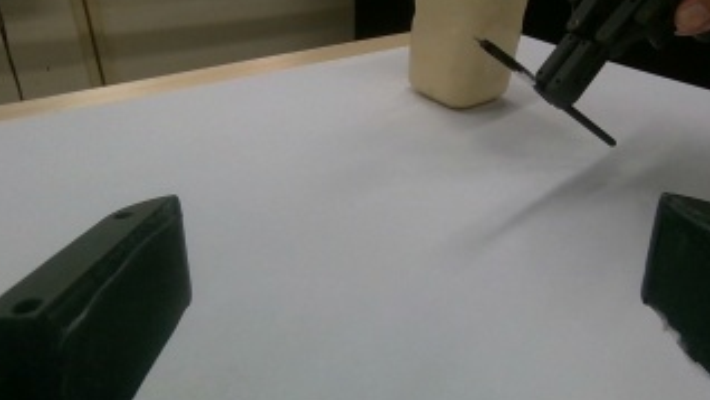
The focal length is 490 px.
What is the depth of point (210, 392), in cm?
19.8
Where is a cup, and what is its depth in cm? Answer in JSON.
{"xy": [463, 39], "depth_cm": 42.2}
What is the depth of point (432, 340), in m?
0.228
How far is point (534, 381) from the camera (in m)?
0.213
